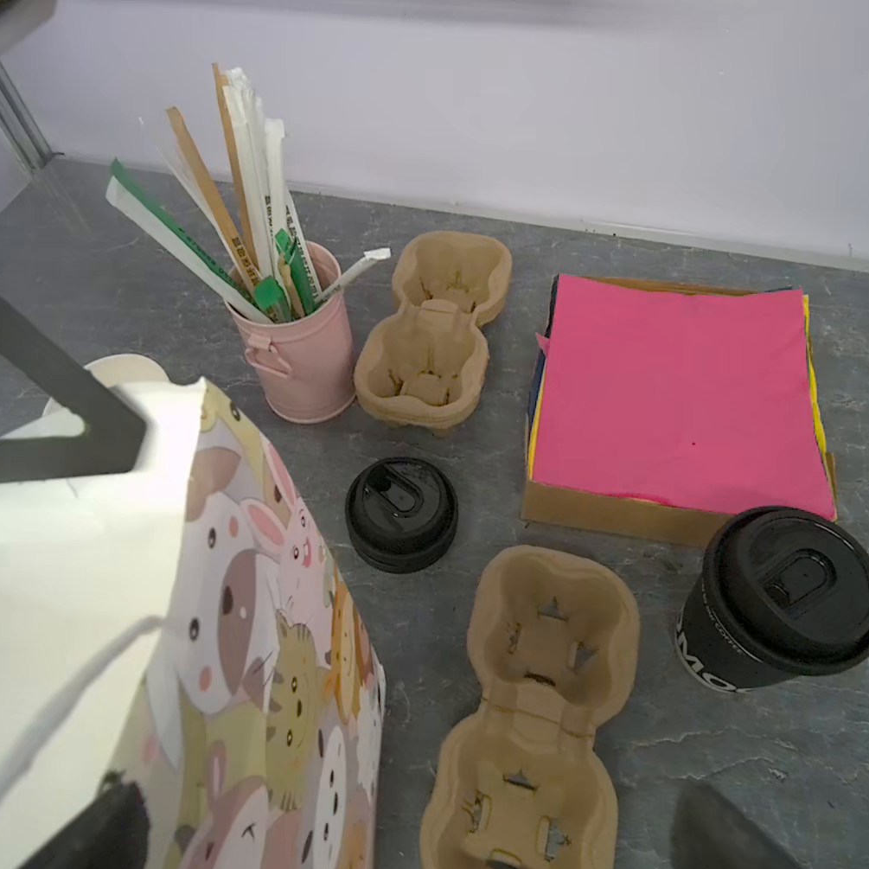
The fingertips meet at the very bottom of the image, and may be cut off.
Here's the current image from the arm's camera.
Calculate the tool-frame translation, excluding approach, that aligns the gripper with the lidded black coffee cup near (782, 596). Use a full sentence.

Move the gripper 19.9 cm to the right and 9.7 cm down.

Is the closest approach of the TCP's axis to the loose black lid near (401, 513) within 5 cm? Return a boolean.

false

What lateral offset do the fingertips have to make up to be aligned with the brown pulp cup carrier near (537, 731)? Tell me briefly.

About 8.1 cm to the right, I think.

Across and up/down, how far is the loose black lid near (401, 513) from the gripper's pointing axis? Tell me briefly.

Go 0.3 cm to the left and 12.6 cm down.

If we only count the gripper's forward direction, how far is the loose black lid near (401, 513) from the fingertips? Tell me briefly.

33.1 cm more.

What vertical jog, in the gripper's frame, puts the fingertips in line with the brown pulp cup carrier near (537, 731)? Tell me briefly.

Move 19.4 cm down.

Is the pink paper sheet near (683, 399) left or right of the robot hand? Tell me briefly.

Right, that's it.

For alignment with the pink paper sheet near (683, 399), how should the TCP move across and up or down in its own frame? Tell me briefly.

Go 21.8 cm to the right and 5.7 cm down.

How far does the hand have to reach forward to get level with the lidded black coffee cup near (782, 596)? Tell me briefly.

Approximately 19.2 cm.

